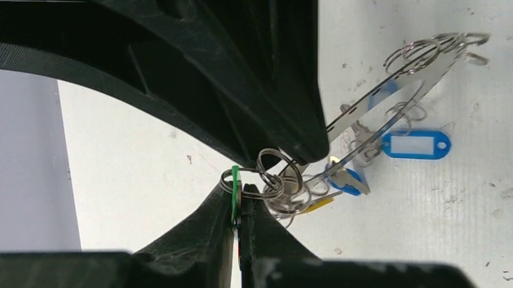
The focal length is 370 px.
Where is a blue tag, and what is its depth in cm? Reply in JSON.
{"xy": [423, 144], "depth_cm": 27.8}
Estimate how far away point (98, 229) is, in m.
0.574
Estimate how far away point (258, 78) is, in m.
0.111
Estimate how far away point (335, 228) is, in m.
0.333
